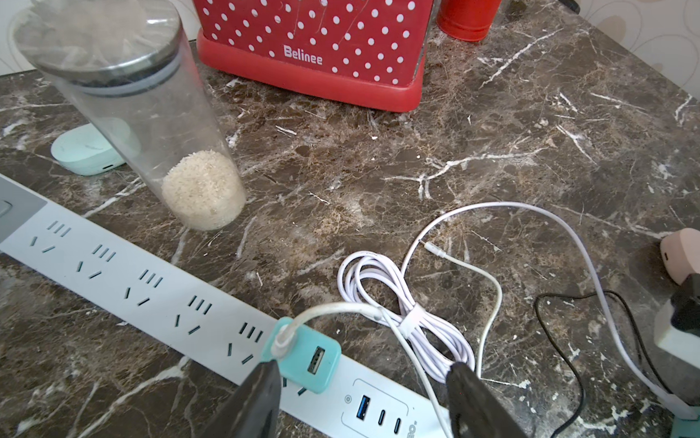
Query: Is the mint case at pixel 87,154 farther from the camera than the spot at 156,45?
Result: yes
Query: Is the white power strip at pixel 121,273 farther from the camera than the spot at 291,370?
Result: yes
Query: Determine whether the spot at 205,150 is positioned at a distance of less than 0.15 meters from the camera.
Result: no
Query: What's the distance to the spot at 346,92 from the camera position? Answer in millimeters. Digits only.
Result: 323
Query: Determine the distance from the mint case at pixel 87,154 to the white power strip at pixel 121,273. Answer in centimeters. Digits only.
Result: 12.8
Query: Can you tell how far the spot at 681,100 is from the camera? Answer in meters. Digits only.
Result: 0.421
